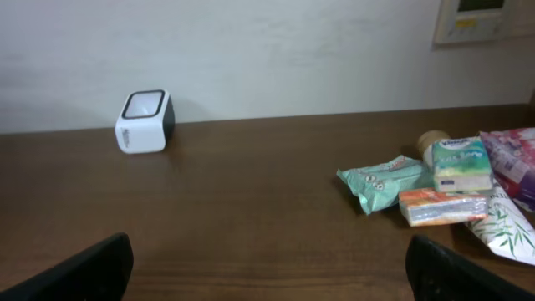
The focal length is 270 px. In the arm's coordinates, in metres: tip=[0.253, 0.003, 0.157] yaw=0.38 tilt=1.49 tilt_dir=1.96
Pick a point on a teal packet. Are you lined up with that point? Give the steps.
Teal packet: at (376, 182)
Where the gripper would land if it went straight down: below the picture
Gap right in the picture ≈ 0.125 m
Gap up in the picture ≈ 0.206 m
Picture right, in the arm's axes = (cos(yaw), sin(yaw)) = (cos(0.38), sin(0.38)) = (0.929, 0.371)
Picture up, in the arm's axes = (-sin(yaw), cos(yaw)) = (-0.371, 0.929)
Move = gap right · picture right + gap up · picture up = 0.125 · (0.929, 0.371) + 0.206 · (-0.371, 0.929) = (0.040, 0.238) m
New position = tip + move = (0.253, 0.003) + (0.040, 0.238) = (0.293, 0.241) m
Length of the move = √(0.040² + 0.238²) = 0.241 m
Lined up (within 0.02 m)? 0.241 ≥ 0.02, so no
